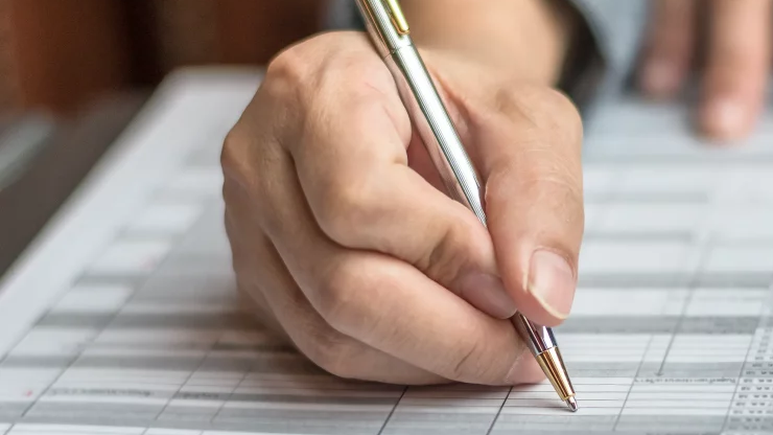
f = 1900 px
The pen barrel at column 436, row 129 is at a depth of 44 cm.
The spot at pixel column 639, row 427 is at a depth of 42 cm.
Along the camera's viewing axis, the spot at pixel column 607, row 77 is 60 cm out.
Taking depth into account, the spot at pixel column 607, row 77 and the pen barrel at column 436, row 129 are 17 cm apart.
